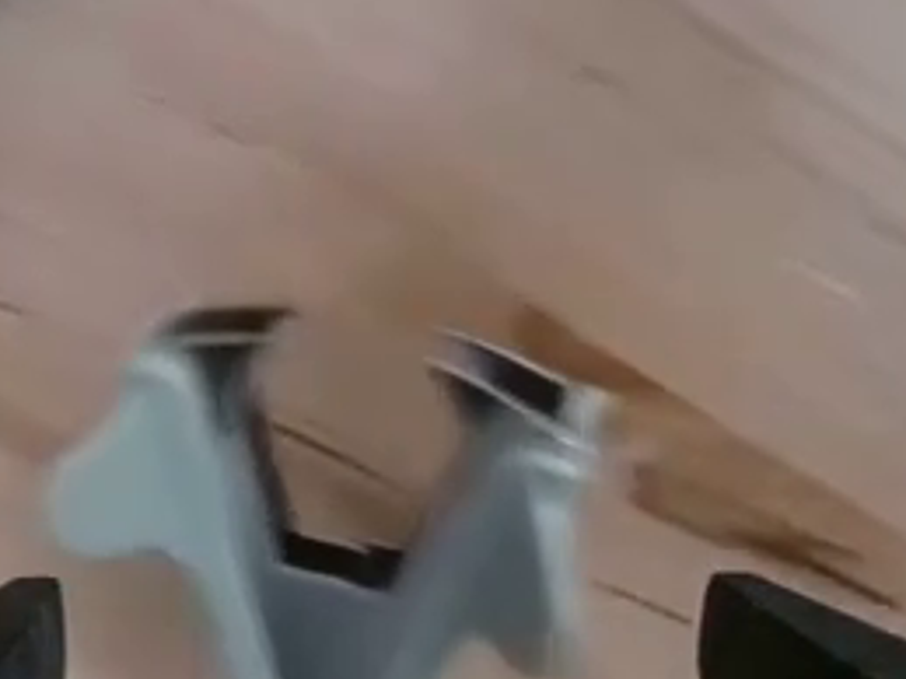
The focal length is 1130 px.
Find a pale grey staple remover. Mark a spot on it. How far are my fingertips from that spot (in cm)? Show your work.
Where the fingertips would meet: pixel (403, 616), depth ≈ 10.9 cm
Pale grey staple remover: pixel (337, 617), depth ≈ 11.9 cm
Ahead = object depth - fingertip depth = 11.9 - 10.9 = 1.0 cm
Right of the fingertips ≈ -0.6 cm
Down from the fingertips ≈ 0.2 cm
Straight-line distance = sqrt(ahead^2 + right^2 + down^2) = sqrt(1.0^2 + (-0.6)^2 + 0.2^2) = 1.2 cm
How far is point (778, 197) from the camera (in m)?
0.112
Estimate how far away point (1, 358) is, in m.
0.140
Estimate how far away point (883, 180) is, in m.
0.109
